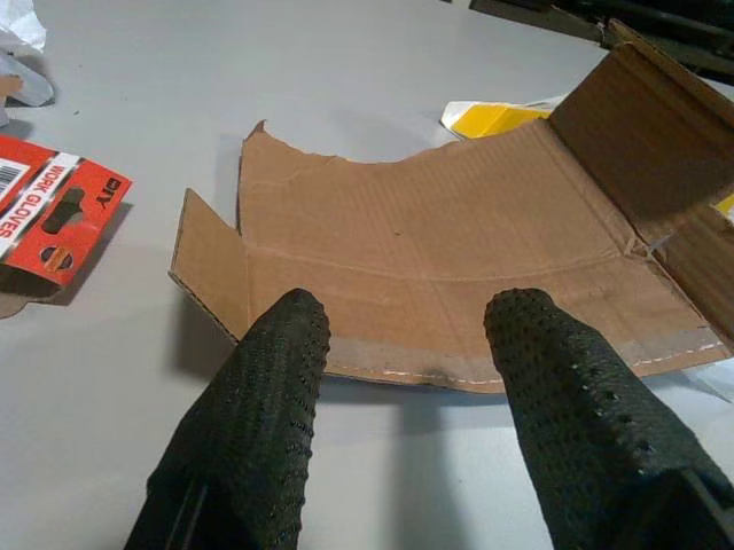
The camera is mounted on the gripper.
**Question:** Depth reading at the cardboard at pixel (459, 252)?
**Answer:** 19.2 centimeters

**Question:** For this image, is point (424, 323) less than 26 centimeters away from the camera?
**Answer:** yes

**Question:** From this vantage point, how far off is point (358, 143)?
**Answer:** 25.0 centimeters

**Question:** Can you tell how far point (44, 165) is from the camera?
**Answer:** 15.3 centimeters

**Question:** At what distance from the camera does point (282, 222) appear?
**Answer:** 18.1 centimeters

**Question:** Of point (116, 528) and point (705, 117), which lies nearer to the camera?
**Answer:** point (116, 528)

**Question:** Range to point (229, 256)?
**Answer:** 14.1 centimeters

